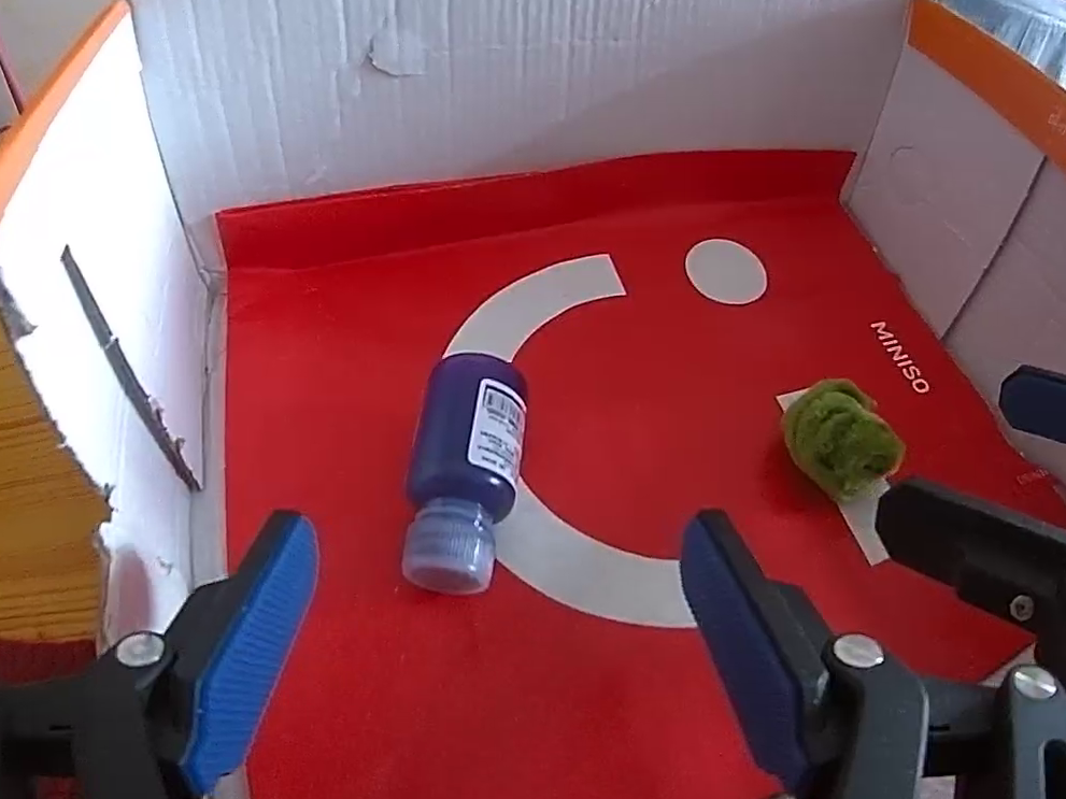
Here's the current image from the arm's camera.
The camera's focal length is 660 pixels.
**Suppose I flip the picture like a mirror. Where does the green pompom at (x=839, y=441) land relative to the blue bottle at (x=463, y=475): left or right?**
left

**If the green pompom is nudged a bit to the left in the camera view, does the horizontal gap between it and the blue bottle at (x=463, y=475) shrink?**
yes

